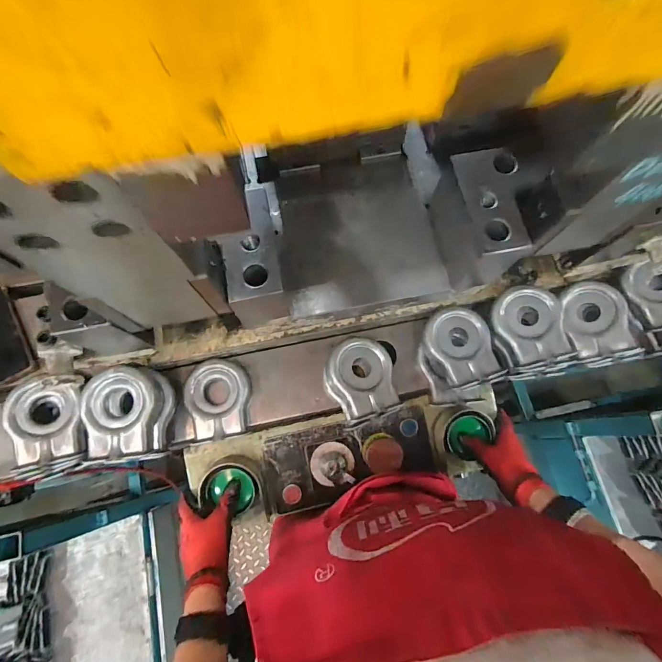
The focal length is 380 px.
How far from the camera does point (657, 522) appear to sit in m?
0.871

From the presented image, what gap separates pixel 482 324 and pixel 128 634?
3.242 feet

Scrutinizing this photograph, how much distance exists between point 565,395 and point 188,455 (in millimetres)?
1457

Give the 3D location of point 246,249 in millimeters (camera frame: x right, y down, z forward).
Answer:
(-92, -88, 414)

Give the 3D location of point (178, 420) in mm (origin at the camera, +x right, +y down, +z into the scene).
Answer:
(-231, 136, 579)

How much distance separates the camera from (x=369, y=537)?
29.1 centimetres

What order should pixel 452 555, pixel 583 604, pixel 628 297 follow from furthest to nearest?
pixel 628 297 → pixel 452 555 → pixel 583 604

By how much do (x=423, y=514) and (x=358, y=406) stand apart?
0.816 ft

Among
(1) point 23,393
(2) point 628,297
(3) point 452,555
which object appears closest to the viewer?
(3) point 452,555

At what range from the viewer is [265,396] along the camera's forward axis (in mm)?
599

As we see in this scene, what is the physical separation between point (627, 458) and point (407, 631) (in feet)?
3.272

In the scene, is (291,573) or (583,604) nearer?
(583,604)

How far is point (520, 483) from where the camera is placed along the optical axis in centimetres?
49.7

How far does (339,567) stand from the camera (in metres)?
0.266

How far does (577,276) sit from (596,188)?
293 mm

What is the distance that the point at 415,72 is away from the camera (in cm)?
12.4

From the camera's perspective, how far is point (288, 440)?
58.9cm

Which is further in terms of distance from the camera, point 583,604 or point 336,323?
point 336,323

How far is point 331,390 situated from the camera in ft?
1.885

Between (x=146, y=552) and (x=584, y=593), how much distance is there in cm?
95.8

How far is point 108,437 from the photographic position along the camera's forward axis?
49.1 cm

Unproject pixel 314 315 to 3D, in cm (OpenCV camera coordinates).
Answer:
(-2.2, -2.0, 51.3)

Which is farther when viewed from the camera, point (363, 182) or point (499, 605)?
point (363, 182)
